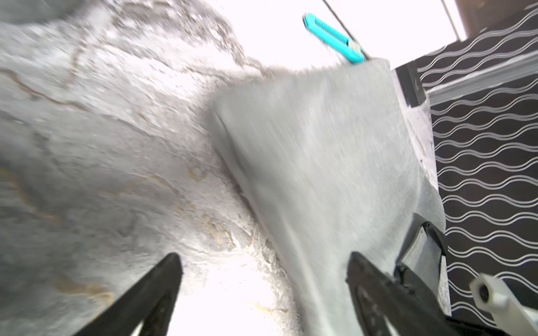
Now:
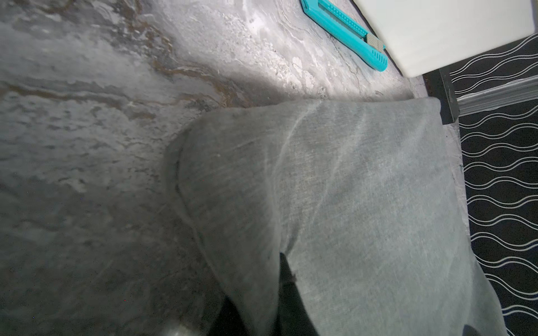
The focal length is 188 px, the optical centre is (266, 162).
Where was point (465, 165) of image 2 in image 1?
[436, 144]
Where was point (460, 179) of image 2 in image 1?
[431, 154]
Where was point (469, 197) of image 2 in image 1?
[439, 170]
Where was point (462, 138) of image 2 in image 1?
[434, 122]
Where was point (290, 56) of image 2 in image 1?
[298, 55]
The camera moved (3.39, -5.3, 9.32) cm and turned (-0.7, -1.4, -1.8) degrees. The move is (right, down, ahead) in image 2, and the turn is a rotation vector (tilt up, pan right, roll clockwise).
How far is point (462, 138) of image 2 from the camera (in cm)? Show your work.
Same point in image 1: (434, 122)
Lens distortion: small
With the camera's turn undone = (434, 122) rotated by (0.7, 1.4, 1.8) degrees = (444, 124)
Disparity in x = 444 - 462 = -18 px
Pixels from centre = 444 - 266 = 178 px
Depth = (focal length * move right - pixels from centre * move ahead) / disparity = (188 * 3.39 - 178 * 9.32) / (-18) = (637.32 - 1658.96) / (-18) = -1021.64 / (-18) = 56.8 cm
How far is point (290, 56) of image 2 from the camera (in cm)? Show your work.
Same point in image 1: (298, 55)
Lens distortion: small, but non-square pixels can throw off triangulation
Depth by eye ~ 15.4 cm
